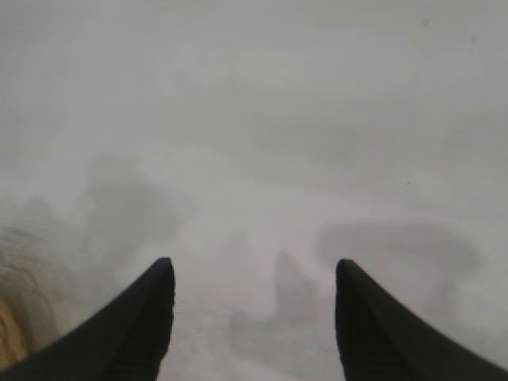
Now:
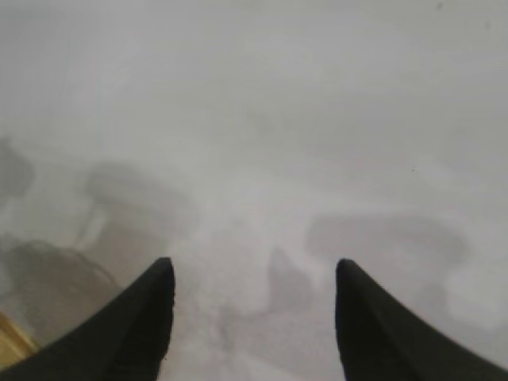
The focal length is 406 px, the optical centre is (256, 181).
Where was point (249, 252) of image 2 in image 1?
[253, 257]
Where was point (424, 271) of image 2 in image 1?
[433, 276]
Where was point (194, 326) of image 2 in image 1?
[198, 334]
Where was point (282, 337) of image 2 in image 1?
[287, 345]
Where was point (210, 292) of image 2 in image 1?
[214, 298]
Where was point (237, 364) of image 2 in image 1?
[242, 373]
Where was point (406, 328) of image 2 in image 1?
on the gripper
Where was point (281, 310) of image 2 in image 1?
[286, 317]
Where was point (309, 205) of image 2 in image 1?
[315, 210]
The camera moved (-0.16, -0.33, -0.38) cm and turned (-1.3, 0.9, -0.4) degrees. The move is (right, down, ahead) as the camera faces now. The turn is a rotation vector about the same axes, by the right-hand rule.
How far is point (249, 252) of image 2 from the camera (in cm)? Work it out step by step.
In image 1: (253, 257)
Lens distortion: small
With the camera's turn undone = (253, 257) rotated by (1.3, -0.9, 0.4) degrees = (246, 247)
Disparity in y = 247 - 252 = -5 px, too small to triangulate
Estimated depth ≈ 25.7 cm
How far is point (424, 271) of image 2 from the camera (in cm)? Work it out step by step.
In image 1: (433, 276)
Lens distortion: small
With the camera's turn undone = (433, 276) rotated by (1.3, -0.9, 0.4) degrees = (424, 267)
Disparity in y = 267 - 271 = -4 px, too small to triangulate
Estimated depth ≈ 22.6 cm
